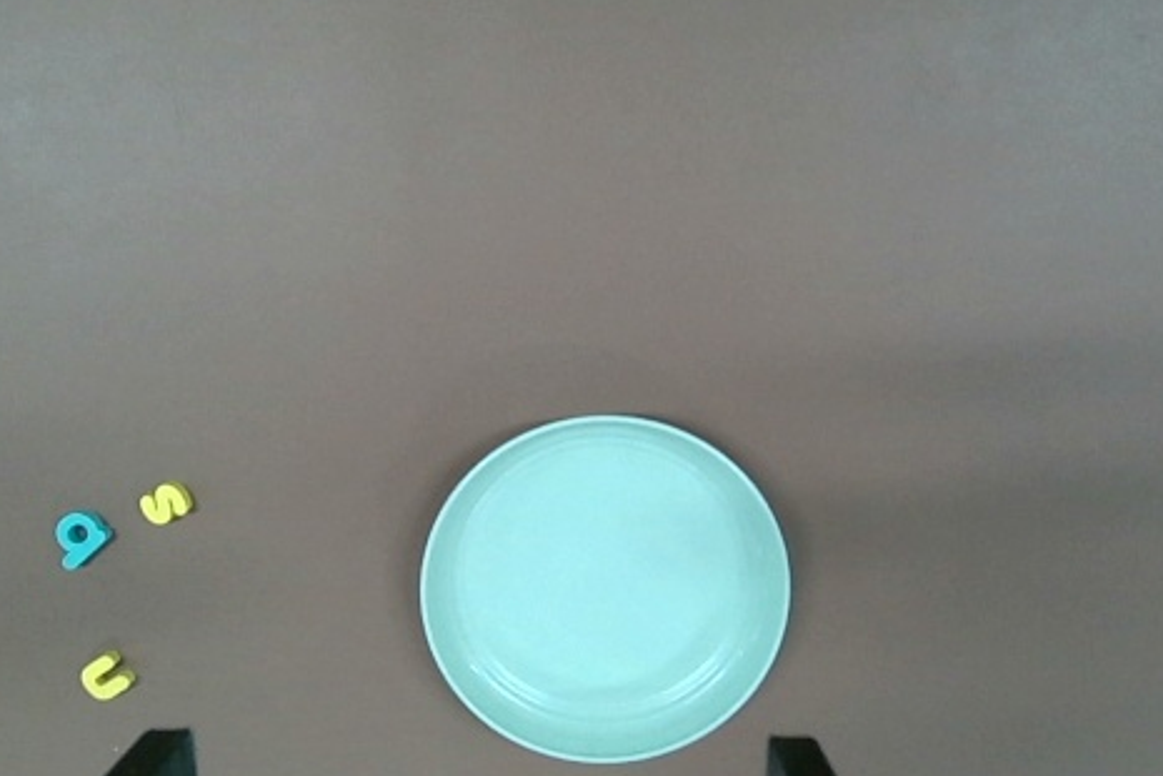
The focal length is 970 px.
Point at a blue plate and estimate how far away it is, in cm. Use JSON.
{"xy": [606, 576], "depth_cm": 53.8}
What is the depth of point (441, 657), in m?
0.528
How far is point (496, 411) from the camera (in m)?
0.523
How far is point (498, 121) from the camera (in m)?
0.492
